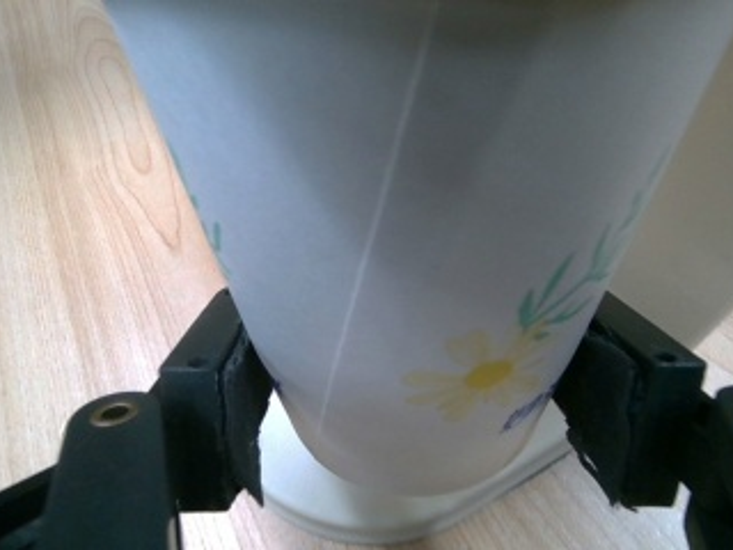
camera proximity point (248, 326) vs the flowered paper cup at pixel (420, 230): the flowered paper cup at pixel (420, 230)
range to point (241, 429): 75 mm
